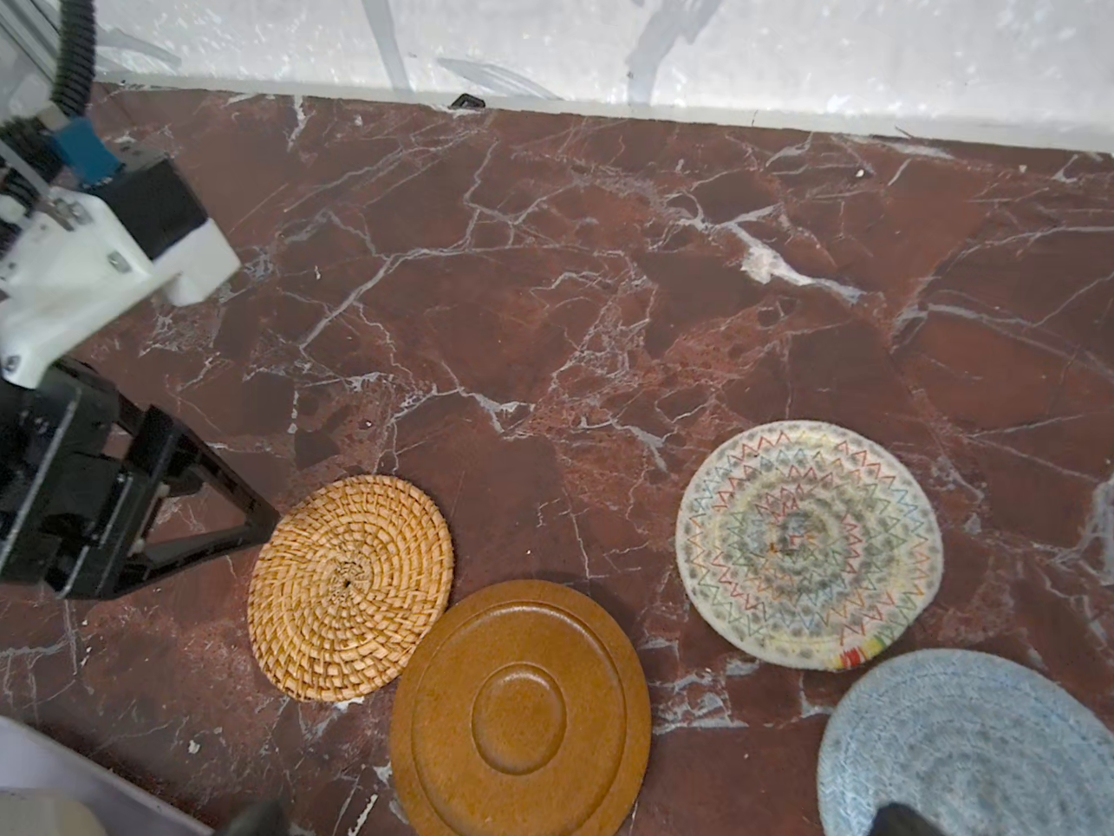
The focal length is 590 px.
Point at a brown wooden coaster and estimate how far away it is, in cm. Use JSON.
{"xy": [517, 740], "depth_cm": 24.1}
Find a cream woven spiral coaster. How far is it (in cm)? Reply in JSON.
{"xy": [350, 584], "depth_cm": 28.6}
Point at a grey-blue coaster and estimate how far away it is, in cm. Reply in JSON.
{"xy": [957, 736], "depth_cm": 21.3}
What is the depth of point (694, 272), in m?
0.328
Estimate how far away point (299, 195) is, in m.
0.422
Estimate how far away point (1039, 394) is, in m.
0.265
